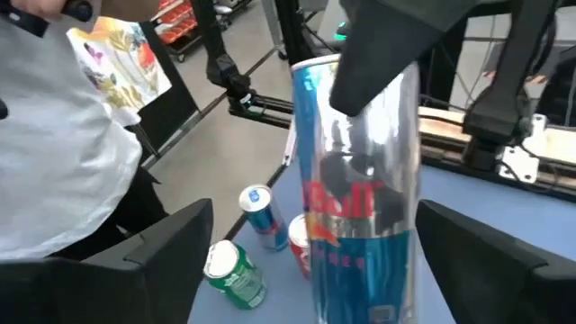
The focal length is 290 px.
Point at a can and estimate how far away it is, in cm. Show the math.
Pixel: (361, 188)
Edge pixels: (303, 191), (418, 188)
Span in the image = √((418 − 303)² + (191 − 188)²) = 115 px
Physical span ≈ 5.0 cm
Distance = focal length × physical span / span in the image = 290 × 5.0 / 115 = 12.6 cm
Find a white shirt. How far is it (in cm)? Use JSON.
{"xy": [62, 135], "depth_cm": 53.2}
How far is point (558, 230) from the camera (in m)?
0.45
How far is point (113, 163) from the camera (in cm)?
65.4
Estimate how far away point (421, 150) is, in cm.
60.1
